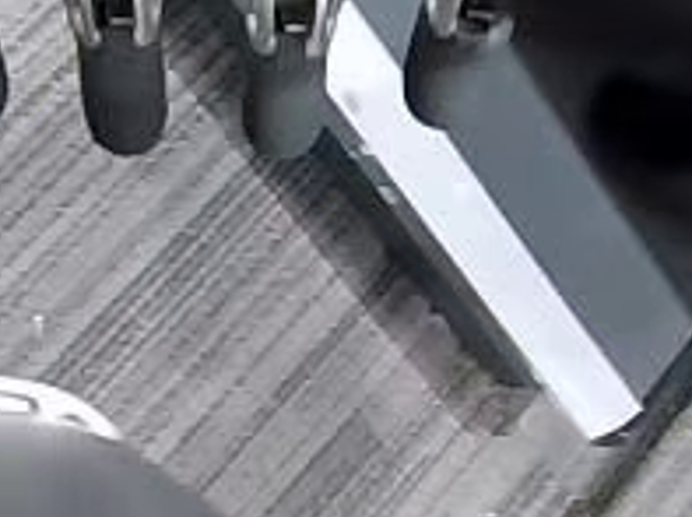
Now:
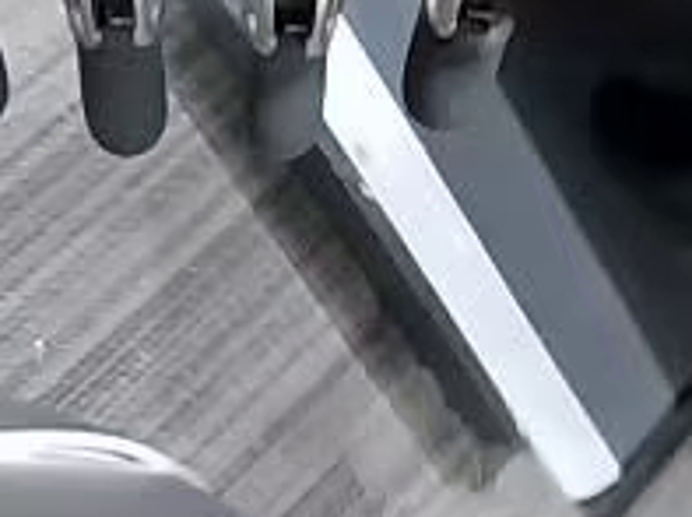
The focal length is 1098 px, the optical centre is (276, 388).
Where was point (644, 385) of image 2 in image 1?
[665, 317]
